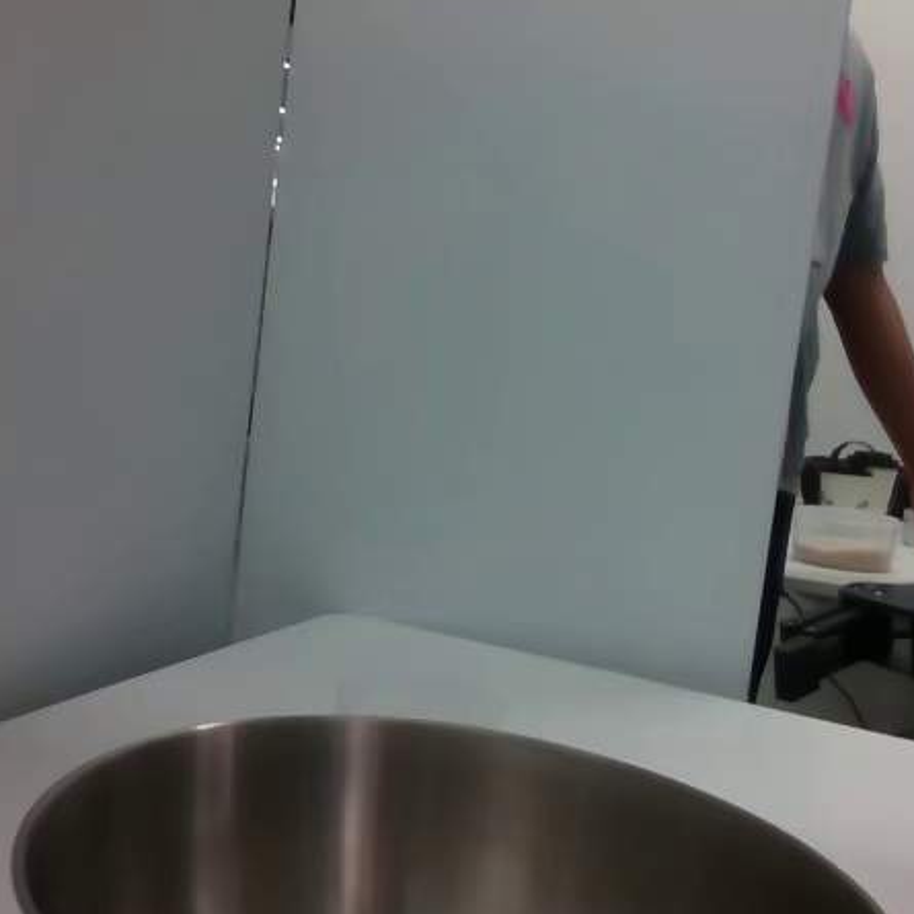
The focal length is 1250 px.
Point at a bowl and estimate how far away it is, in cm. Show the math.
Location: (268, 826)
Opposite edges: (23, 825), (767, 825)
Size in pixels = 767 - 23 = 744 px
Actual size ~ 20.8 cm
Distance = focal length * actual size / size in pixels = 1250 * 20.8 / 744 = 34.9 cm
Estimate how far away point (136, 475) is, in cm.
79.5
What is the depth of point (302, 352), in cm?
94.2
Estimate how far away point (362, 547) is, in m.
0.934
